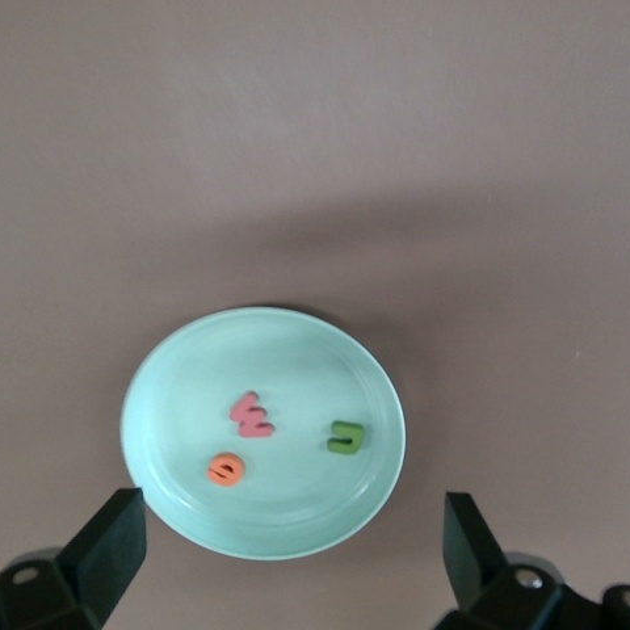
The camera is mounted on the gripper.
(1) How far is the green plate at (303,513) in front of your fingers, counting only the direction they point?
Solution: 0.217m
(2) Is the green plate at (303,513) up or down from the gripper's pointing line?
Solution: down
